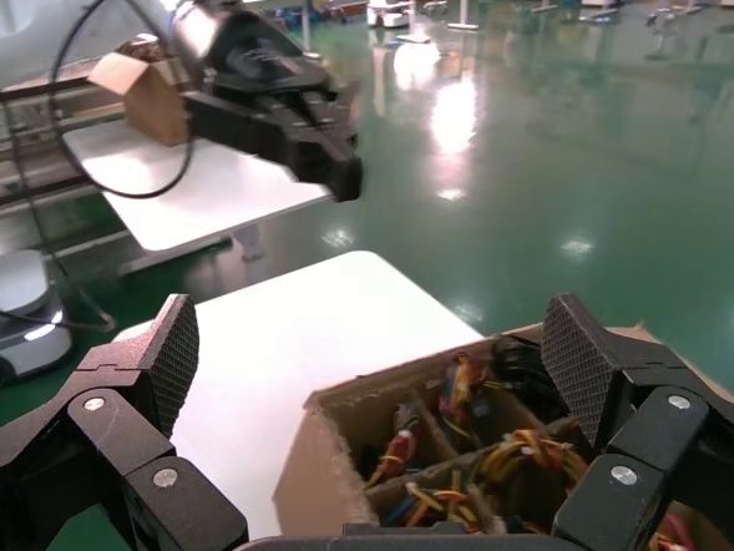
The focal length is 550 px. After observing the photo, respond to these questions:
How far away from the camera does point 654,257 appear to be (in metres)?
2.191

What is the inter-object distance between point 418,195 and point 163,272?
4.121 ft

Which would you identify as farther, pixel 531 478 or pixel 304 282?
pixel 304 282

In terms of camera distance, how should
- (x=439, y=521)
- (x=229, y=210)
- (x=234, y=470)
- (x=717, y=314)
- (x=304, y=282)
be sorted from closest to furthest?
(x=439, y=521) < (x=234, y=470) < (x=304, y=282) < (x=229, y=210) < (x=717, y=314)

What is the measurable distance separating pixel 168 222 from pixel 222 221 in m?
0.139

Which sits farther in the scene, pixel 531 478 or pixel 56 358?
pixel 56 358

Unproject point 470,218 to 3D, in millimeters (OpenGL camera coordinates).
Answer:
(462, 255, -2492)

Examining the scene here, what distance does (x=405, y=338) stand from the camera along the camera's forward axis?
0.821m

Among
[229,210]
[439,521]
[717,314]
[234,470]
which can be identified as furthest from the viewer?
[717,314]

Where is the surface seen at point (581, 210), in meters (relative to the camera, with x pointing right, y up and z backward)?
(0.967, 0.296, -2.528)

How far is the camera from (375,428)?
513 millimetres

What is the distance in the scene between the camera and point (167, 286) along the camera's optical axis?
217.5 cm

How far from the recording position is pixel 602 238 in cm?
231.9

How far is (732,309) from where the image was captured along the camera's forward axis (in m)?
1.914

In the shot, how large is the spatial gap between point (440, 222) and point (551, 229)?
47.3 cm

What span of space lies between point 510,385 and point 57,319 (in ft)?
5.489

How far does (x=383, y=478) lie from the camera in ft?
1.398

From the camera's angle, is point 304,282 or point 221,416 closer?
point 221,416

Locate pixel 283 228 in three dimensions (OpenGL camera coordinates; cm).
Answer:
(-38.6, 21.4, -247.9)

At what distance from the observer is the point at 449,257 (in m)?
2.251

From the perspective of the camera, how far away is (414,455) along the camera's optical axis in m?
0.459

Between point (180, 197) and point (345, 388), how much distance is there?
1096 millimetres

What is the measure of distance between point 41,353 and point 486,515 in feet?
5.732
